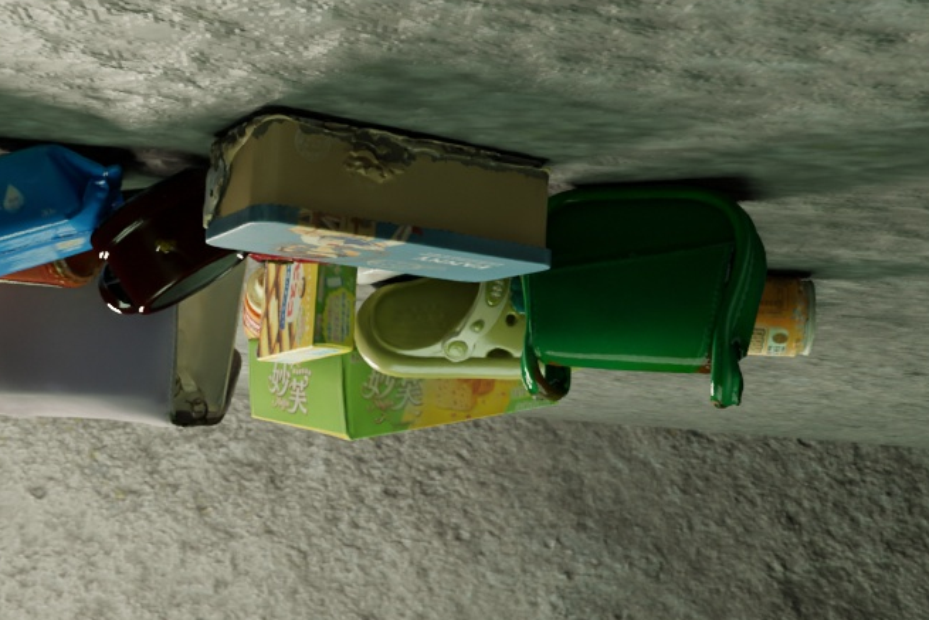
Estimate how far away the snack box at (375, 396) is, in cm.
106.1
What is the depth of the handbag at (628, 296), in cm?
71.4
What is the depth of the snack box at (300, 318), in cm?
92.1
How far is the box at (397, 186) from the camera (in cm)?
67.1
